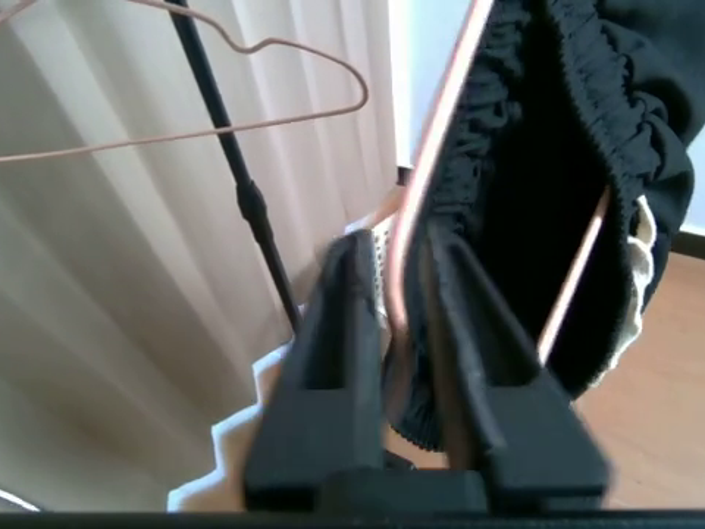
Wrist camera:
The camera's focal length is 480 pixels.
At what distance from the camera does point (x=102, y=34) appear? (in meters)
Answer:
It's roughly 0.609 meters from the lens.
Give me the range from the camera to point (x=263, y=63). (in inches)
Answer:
About 35.7 inches from the camera.
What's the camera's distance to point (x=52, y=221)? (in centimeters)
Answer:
About 63.5 centimeters from the camera.
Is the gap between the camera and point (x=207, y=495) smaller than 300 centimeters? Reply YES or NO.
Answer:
YES
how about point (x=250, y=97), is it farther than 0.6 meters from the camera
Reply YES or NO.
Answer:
YES
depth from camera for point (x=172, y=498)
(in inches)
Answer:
That's 44.4 inches.
